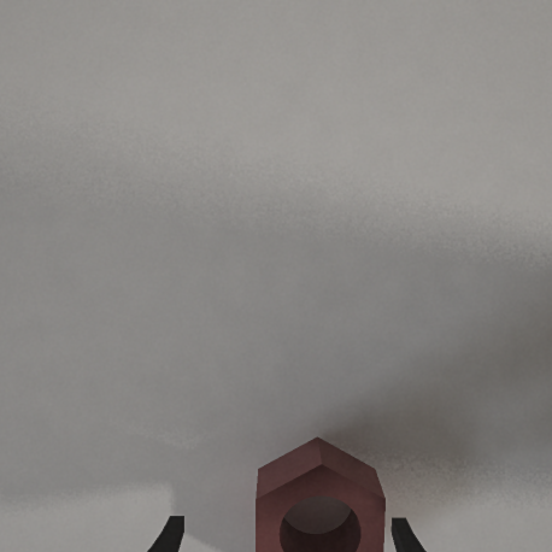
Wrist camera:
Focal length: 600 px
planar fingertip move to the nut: 0.9 cm right and 1.2 cm up
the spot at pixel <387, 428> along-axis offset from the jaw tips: 2.5 cm
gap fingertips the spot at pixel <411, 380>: 5.9 cm
